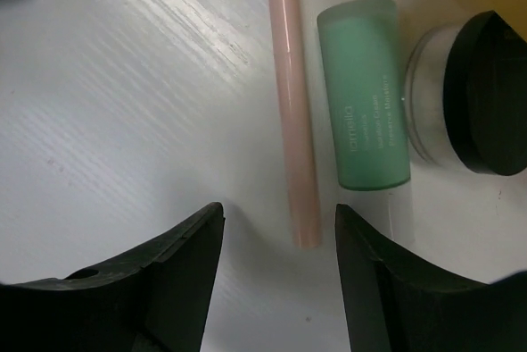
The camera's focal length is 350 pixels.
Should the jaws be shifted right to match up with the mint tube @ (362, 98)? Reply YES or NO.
YES.
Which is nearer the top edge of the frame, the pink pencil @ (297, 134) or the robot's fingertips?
The pink pencil @ (297, 134).
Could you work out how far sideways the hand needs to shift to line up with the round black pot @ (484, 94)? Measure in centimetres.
7.1 cm right.
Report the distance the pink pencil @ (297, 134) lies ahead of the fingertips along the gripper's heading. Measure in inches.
~1.1 in.
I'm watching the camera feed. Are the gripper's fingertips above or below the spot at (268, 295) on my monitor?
Above.
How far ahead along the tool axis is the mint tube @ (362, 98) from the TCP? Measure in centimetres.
~2.4 cm.
